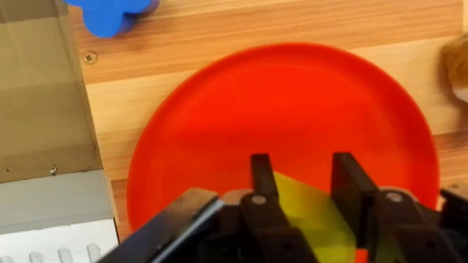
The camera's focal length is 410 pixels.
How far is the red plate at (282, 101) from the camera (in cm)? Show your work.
Actual span ~ 17.2 cm
Edges: (148, 122), (439, 179)
Apparent span = sqrt((439 - 148)**2 + (179 - 122)**2) = 297 px
Distance = focal length * actual span / apparent span = 410 * 17.2 / 297 = 23.7 cm
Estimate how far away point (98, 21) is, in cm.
19.3
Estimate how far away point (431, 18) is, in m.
0.239
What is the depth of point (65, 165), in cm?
35.4
